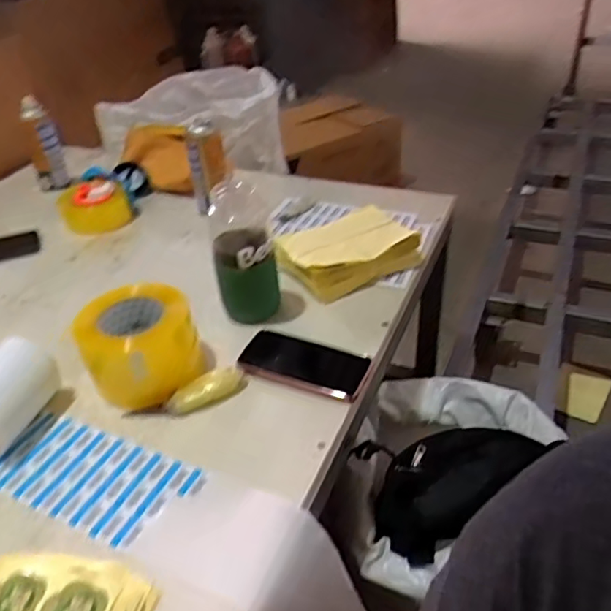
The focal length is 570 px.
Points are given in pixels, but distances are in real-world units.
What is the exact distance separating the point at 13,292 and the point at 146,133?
43.6 centimetres

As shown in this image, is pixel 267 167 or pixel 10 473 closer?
pixel 10 473

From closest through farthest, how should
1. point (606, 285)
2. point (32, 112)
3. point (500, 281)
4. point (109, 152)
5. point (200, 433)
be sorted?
point (200, 433) < point (32, 112) < point (109, 152) < point (606, 285) < point (500, 281)

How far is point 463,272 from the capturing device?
178.3cm

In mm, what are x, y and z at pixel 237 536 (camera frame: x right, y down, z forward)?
(-66, 226, 559)

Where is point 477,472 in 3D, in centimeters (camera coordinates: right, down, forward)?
(22.8, 22.1, 75.6)

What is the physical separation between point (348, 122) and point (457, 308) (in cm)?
82.1

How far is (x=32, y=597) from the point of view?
485mm

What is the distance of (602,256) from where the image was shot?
157.5 centimetres

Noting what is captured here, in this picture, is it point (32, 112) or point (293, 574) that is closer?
point (293, 574)

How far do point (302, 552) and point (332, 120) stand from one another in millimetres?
1788

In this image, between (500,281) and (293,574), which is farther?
(500,281)

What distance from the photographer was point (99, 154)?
4.502 ft

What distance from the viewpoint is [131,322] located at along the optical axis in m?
0.733

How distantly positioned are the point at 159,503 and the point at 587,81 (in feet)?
7.521

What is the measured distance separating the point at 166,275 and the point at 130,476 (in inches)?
12.58

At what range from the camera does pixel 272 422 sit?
70.3 centimetres

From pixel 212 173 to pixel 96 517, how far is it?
0.630 m

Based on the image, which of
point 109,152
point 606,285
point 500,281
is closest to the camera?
point 109,152

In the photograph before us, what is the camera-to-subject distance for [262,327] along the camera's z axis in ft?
2.579

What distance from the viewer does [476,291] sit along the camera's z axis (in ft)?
5.802

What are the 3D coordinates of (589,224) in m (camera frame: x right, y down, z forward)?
(0.935, -0.266, 1.882)

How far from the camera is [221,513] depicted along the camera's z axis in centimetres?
57.0
